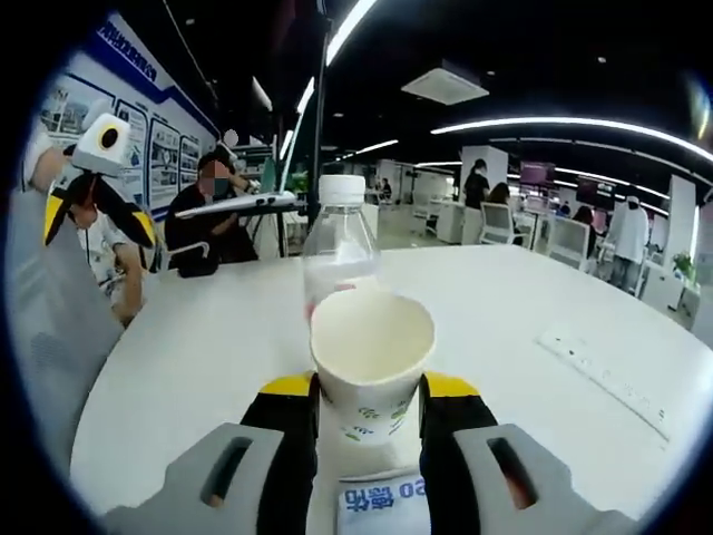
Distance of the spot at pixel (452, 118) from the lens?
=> ~4.06m
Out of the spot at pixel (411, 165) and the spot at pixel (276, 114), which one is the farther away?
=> The spot at pixel (411, 165)
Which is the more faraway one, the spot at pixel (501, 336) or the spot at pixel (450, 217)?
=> The spot at pixel (450, 217)
